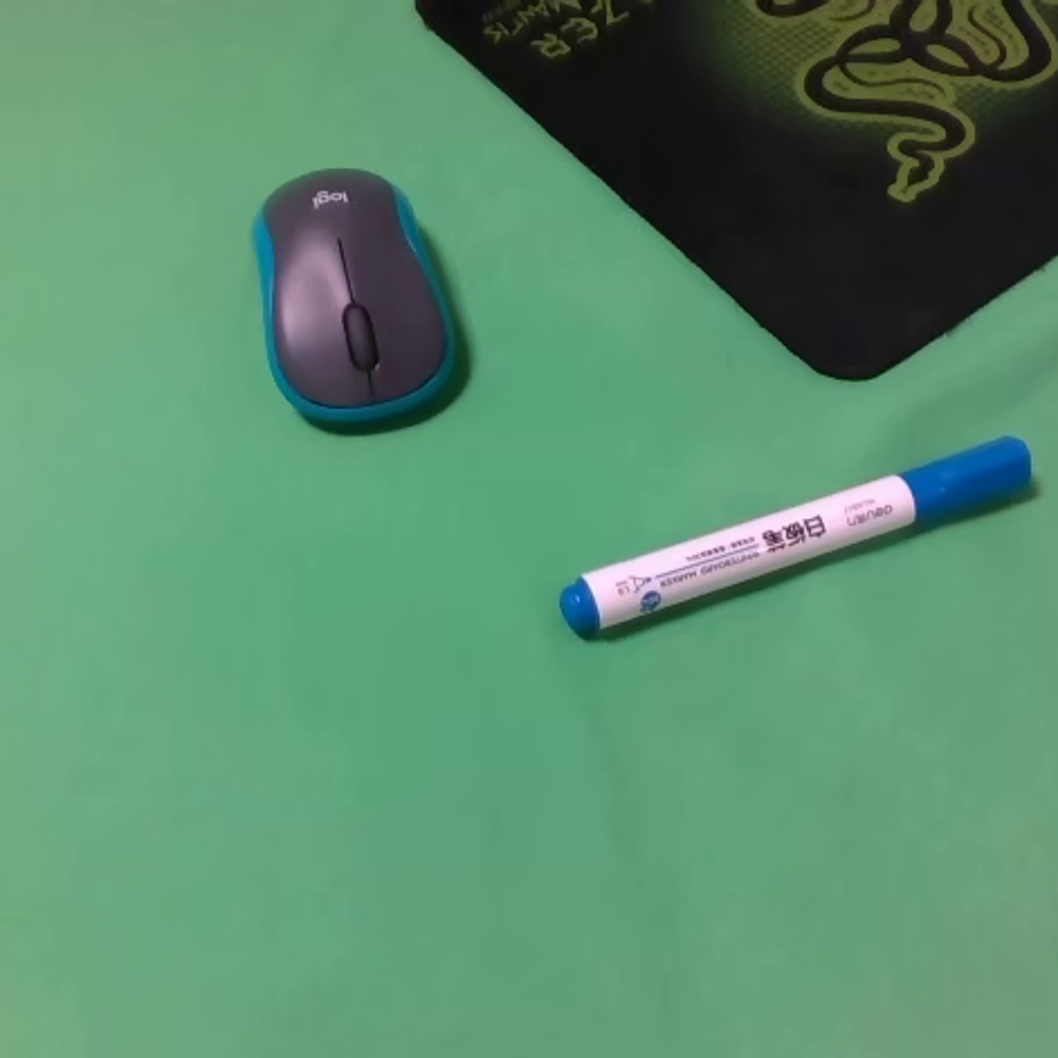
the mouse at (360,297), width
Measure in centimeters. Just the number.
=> 5.8
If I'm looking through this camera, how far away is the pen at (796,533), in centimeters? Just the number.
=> 39.6
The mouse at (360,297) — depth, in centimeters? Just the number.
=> 43.3
